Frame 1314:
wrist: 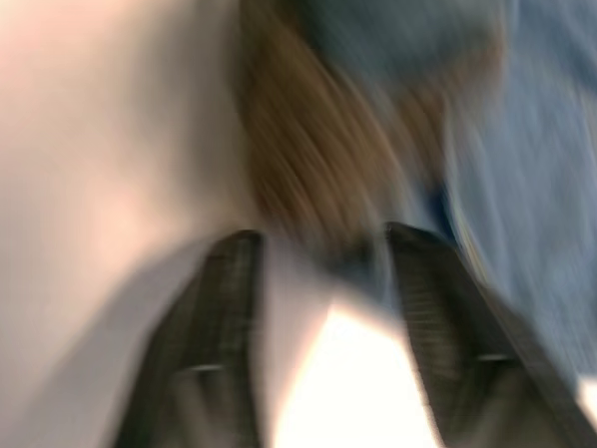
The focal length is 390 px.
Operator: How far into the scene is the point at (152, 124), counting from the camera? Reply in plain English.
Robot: The point at (152, 124) appears at a camera distance of 91mm.
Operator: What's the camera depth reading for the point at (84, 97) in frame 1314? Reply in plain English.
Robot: The estimated depth of the point at (84, 97) in frame 1314 from the camera is 83mm.
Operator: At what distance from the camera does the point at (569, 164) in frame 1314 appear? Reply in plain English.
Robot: The distance from the camera to the point at (569, 164) in frame 1314 is 187mm.
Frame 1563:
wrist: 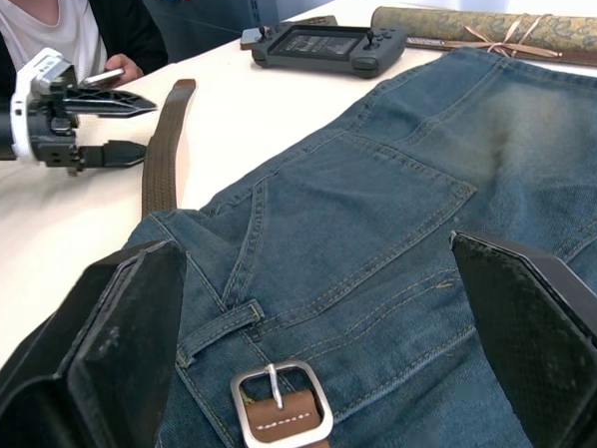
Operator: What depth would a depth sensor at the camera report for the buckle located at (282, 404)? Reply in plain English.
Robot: The estimated depth of the buckle located at (282, 404) from the camera is 184mm.
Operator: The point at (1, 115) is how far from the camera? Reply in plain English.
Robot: The depth of the point at (1, 115) is 325mm.
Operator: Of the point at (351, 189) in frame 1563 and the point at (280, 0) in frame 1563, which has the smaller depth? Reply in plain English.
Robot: Of the two, the point at (351, 189) in frame 1563 and the point at (280, 0) in frame 1563, the one nearest the camera is the point at (351, 189) in frame 1563.
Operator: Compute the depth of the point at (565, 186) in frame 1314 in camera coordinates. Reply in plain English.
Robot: The point at (565, 186) in frame 1314 appears at a camera distance of 183mm.
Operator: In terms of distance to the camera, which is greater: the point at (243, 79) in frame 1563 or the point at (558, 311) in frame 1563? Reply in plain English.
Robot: As for the point at (243, 79) in frame 1563 and the point at (558, 311) in frame 1563, the farther away is the point at (243, 79) in frame 1563.
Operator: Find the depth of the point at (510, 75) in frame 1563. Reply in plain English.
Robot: Measured from the camera, the point at (510, 75) in frame 1563 is 413mm away.
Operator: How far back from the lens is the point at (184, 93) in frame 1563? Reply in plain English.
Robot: The image puts the point at (184, 93) in frame 1563 at a depth of 514mm.
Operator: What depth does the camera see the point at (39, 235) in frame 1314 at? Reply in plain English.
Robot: The camera is separated from the point at (39, 235) in frame 1314 by 77mm.
